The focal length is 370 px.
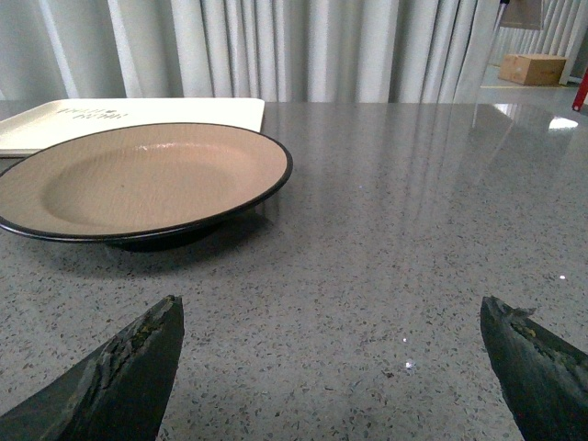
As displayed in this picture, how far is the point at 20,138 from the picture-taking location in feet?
1.642

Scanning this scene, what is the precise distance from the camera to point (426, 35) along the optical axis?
2.117 ft

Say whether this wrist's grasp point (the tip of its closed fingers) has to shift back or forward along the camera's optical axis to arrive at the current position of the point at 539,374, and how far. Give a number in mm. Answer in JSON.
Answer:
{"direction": "back", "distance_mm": 23}

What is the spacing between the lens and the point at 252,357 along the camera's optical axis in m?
0.188

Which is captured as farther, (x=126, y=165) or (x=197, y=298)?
(x=126, y=165)

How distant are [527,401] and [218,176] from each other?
0.296 meters

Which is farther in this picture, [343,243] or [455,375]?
[343,243]

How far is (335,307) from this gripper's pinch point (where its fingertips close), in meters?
0.126

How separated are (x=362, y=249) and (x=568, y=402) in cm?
20.7

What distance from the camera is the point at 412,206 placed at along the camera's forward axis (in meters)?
0.341

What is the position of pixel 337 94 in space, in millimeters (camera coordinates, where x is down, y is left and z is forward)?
(-259, -86, 723)

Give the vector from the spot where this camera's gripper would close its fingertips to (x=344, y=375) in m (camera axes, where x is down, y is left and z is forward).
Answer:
(0.052, -0.017, 0.079)

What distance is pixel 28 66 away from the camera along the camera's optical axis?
0.715m

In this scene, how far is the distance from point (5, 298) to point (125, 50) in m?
0.576

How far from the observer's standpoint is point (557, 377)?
0.073 metres

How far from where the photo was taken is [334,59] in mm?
678

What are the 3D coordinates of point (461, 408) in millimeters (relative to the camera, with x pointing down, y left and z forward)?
(84, -76, 165)

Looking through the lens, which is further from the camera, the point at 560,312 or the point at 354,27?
the point at 354,27

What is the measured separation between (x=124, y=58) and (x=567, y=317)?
0.747 m

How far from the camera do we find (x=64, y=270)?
0.250m

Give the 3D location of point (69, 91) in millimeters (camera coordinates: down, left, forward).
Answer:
(-261, 440, 708)

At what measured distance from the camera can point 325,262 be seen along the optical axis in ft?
0.859

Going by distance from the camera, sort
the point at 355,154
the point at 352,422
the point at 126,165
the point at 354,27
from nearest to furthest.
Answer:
1. the point at 352,422
2. the point at 126,165
3. the point at 355,154
4. the point at 354,27

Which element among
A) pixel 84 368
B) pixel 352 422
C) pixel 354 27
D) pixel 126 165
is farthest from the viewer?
pixel 354 27

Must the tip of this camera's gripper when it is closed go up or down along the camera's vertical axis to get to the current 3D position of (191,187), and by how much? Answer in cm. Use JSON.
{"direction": "up", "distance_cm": 5.6}

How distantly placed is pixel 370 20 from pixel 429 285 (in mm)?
576
